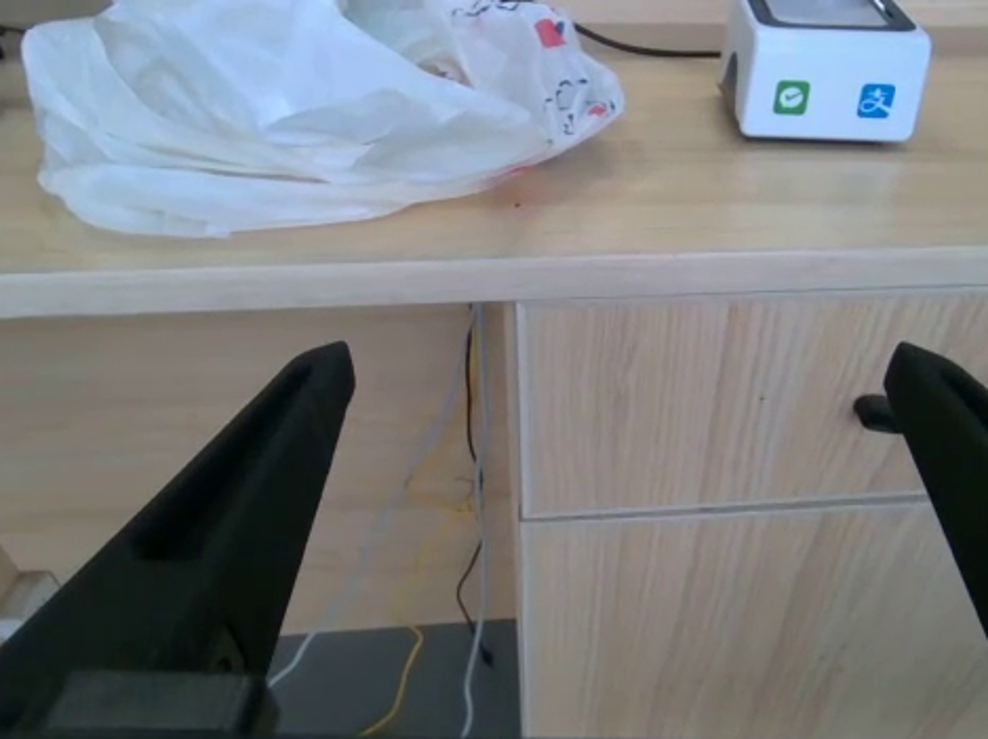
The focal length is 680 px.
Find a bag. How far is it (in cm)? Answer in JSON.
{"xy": [245, 114], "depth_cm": 23.7}
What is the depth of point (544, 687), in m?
0.498
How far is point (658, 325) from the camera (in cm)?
31.4
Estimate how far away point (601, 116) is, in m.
0.344
